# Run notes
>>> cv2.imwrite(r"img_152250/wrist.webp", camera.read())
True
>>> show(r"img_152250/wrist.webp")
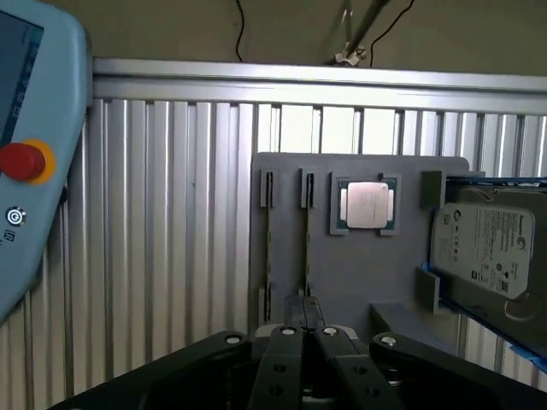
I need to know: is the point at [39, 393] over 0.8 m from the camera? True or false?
False
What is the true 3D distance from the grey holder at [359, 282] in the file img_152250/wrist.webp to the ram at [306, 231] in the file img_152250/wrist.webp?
Approx. 0.072 m
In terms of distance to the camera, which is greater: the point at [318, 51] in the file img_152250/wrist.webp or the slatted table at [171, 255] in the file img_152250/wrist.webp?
The point at [318, 51] in the file img_152250/wrist.webp
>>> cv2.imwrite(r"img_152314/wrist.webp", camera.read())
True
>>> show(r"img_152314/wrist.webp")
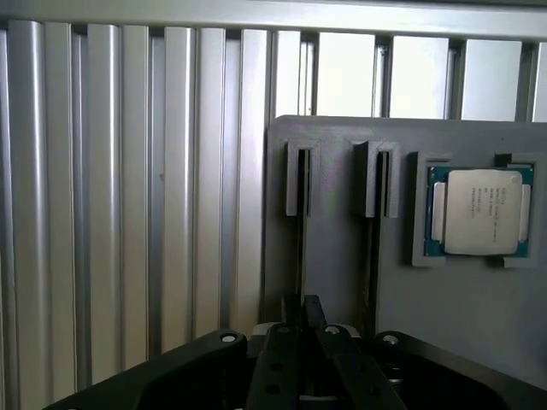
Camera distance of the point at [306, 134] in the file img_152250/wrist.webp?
Approx. 0.321 m
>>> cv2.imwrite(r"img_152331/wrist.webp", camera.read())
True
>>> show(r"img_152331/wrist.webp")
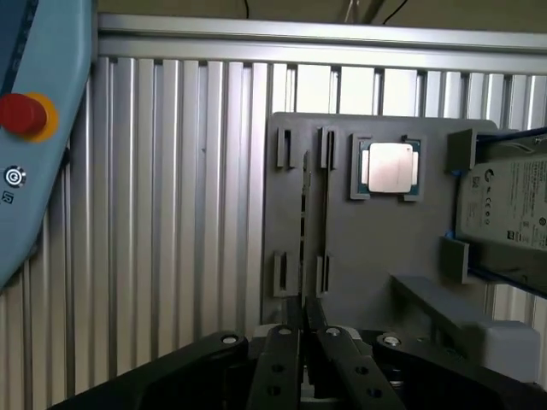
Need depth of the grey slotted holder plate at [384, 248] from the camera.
Approx. 0.305 m
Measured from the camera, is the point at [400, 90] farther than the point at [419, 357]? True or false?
True
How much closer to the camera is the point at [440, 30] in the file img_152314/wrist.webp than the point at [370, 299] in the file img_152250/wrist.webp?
0.150 m
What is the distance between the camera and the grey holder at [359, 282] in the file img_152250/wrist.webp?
Approx. 0.325 m
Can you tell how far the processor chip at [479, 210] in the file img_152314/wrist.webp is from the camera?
Approx. 0.162 m
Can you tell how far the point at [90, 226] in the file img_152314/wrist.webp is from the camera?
Approx. 0.181 m
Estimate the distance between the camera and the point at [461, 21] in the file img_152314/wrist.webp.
Approx. 0.177 m
